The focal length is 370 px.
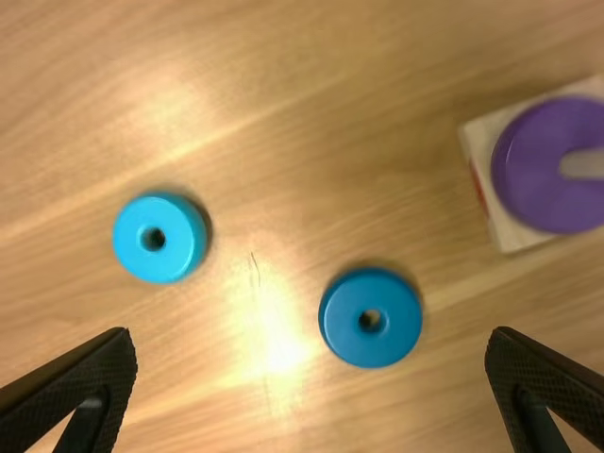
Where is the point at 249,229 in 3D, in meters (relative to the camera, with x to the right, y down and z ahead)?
(-0.039, 0.004, 0.257)

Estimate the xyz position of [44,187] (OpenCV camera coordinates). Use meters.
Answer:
(-0.189, -0.027, 0.265)

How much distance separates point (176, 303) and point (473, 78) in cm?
25.4

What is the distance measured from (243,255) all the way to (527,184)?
180 millimetres

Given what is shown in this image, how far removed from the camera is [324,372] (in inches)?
10.35

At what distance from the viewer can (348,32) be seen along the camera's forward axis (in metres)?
0.239

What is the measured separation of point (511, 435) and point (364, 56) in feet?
0.741

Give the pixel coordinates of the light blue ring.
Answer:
(184, 226)

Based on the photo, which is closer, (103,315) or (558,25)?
(558,25)

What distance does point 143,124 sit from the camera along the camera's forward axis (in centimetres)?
25.5

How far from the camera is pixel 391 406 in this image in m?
0.262

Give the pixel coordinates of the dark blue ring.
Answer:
[346, 327]

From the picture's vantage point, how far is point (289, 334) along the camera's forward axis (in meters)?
0.262

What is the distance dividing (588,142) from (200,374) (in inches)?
11.27

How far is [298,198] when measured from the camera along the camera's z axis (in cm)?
25.2

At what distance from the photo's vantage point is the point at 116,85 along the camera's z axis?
0.254 m

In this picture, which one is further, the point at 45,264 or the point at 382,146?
the point at 45,264

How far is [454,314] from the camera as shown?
9.93 inches
